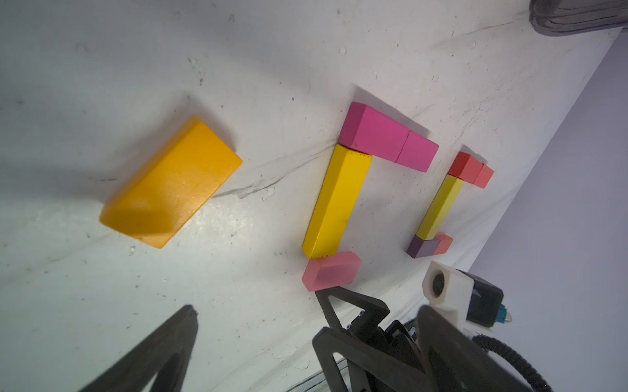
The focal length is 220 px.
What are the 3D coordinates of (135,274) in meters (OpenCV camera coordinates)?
(-0.098, 0.043, 0.124)

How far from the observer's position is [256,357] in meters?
0.22

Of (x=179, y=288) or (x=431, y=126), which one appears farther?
(x=431, y=126)

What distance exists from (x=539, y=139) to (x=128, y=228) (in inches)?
27.04

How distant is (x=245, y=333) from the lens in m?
0.20

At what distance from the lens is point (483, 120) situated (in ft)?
0.92

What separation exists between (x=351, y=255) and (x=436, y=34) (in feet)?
0.64

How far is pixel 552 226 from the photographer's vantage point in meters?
0.54

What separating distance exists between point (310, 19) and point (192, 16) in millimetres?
59

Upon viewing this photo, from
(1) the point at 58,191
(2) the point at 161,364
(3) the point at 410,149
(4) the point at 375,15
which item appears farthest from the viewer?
(3) the point at 410,149

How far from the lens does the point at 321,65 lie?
132 millimetres

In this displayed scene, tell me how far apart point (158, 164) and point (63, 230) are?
5.3 cm

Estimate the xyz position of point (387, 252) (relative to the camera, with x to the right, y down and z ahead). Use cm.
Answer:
(10.2, 7.2, 28.7)

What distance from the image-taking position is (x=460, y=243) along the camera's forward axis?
0.46 meters

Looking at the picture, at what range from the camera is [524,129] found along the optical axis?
383 mm

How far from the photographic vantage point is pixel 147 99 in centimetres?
9.6

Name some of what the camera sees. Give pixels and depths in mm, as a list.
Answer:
- orange block (171, 183): 102 mm

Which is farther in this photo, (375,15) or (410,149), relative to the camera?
(410,149)
